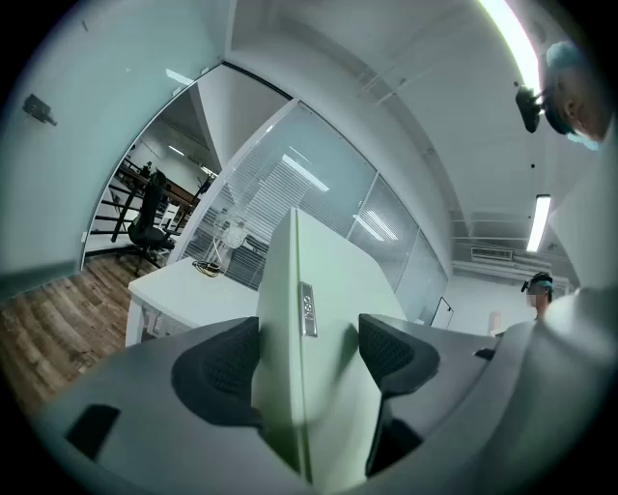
the board seen at (319, 290) distance from viewpoint ... 9.5 centimetres
the spot at pixel (235, 292) distance from viewpoint ... 75.2 centimetres
the spot at pixel (179, 304) distance from viewpoint ... 36.9 centimetres
the spot at pixel (325, 123) distance from viewpoint ... 107.2 centimetres
the spot at pixel (413, 260) distance from viewpoint ... 168.2 centimetres
the spot at pixel (296, 201) distance from viewpoint ... 104.4 centimetres
relative depth the spot at pixel (266, 159) wrt the spot at pixel (220, 280) ... 15.9 centimetres
3D dist the spot at pixel (220, 280) to the board seen at (319, 290) ... 86.9 centimetres
